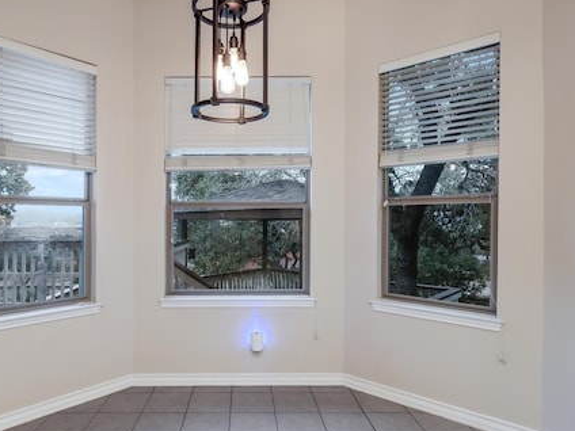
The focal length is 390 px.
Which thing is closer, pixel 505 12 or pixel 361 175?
pixel 505 12

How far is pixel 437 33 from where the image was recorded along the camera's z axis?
9.60ft

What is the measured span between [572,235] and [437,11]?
1.73m

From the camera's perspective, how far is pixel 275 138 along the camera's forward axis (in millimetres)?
3282

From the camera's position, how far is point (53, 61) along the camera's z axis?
2657mm

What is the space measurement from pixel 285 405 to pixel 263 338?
1.79 feet

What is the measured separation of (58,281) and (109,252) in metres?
0.42

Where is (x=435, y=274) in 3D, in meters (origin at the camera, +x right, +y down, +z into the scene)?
(1.07, 0.44, 3.05)

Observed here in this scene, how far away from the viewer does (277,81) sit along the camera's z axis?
3283 mm

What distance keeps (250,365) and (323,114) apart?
2.17 metres

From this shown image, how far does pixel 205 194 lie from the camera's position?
10.8ft

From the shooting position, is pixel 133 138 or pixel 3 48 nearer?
pixel 3 48

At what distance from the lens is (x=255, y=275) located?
3384 millimetres

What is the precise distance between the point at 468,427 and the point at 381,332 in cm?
79

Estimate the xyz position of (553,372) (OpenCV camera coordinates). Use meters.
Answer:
(1.53, 0.92, 2.50)

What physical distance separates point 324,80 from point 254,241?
1468mm

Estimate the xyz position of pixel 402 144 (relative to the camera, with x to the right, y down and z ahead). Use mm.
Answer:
(844, -538, 3095)

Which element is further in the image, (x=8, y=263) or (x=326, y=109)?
(x=326, y=109)

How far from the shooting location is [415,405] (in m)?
3.00

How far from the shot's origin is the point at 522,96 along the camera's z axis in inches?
104

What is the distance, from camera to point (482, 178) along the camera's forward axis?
9.30 ft
